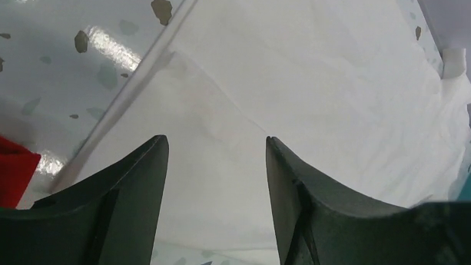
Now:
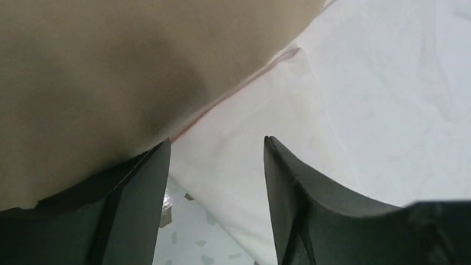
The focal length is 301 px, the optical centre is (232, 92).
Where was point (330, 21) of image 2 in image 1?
hidden
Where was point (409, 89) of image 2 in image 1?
[242, 190]
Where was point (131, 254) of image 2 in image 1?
on the gripper
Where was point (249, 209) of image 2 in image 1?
out of view
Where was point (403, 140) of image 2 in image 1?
[253, 231]
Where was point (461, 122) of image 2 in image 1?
hidden
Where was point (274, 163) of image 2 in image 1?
on the gripper
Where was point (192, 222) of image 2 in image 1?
out of view
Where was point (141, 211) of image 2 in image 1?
on the gripper
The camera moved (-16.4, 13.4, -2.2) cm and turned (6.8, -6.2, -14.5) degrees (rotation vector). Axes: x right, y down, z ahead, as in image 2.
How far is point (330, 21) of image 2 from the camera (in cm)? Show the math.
Same point in image 1: hidden, so can't triangulate
Estimated depth ≈ 24.0 cm
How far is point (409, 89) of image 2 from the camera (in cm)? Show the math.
Same point in image 1: (242, 190)
Lens distortion: small
Corrected for the turn = (242, 190) rotated by (-6.8, 6.2, 14.5) degrees = (245, 235)
Disparity in x = 245 - 409 = -164 px
Pixels from centre = 245 - 232 = 13 px
Depth = (focal length · move right - pixels from centre · move ahead) / disparity = (301 · (-16.4) - 13 · (-2.2)) / (-164) = (-4936.4 - (-28.6)) / (-164) = -4907.8 / (-164) = 29.9 cm
